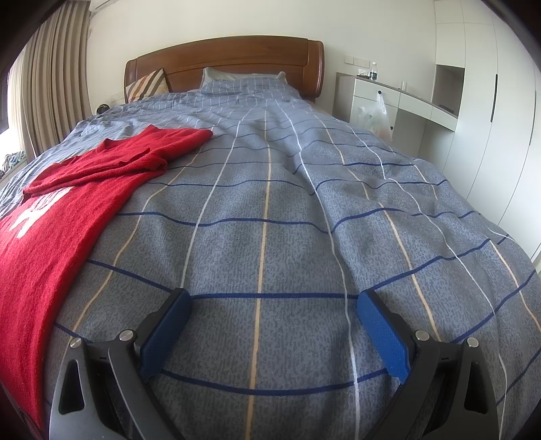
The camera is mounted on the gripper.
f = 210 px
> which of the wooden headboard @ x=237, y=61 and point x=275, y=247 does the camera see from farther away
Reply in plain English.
It's the wooden headboard @ x=237, y=61.
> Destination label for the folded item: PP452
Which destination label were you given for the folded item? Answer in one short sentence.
The destination label is PP452.
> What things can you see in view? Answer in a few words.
Bed, headboard, red cloth, pillows, curtain, cabinets, plastic bag
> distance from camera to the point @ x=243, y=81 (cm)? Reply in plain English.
Around 113.3 centimeters.
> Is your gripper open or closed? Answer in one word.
Open
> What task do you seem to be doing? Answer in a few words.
Possibly making the bed or folding clothes
